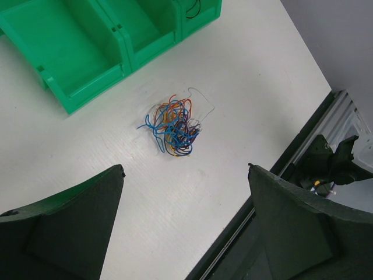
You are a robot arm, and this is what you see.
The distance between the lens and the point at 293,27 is 0.631 m.
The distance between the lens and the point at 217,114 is 0.479 m.
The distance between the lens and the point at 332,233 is 0.064 m.
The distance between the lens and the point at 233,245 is 0.457 m.
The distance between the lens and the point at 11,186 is 0.311 m.
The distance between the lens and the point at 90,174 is 0.357 m.
